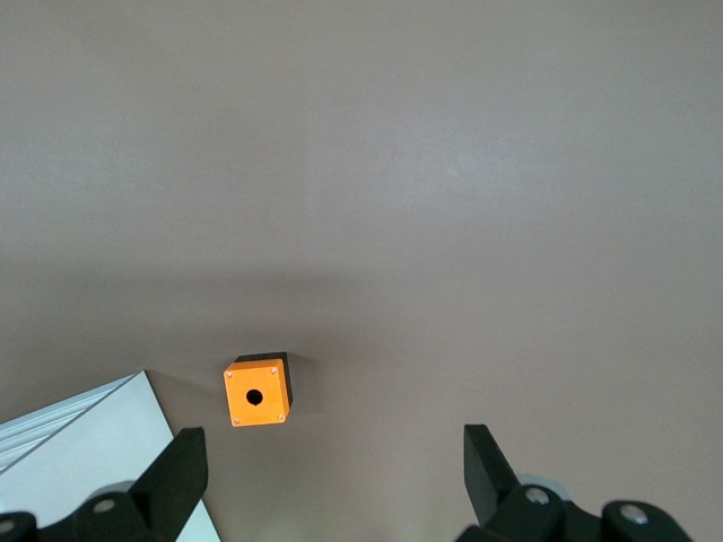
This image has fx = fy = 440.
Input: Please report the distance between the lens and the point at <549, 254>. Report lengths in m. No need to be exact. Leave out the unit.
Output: 0.60
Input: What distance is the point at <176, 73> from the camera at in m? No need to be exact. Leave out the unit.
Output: 0.57
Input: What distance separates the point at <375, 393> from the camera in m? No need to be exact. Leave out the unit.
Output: 0.63
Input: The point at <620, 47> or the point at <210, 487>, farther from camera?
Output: point at <210, 487>
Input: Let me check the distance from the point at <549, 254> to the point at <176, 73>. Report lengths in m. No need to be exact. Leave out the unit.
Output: 0.56
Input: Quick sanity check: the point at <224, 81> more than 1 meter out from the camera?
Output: No.
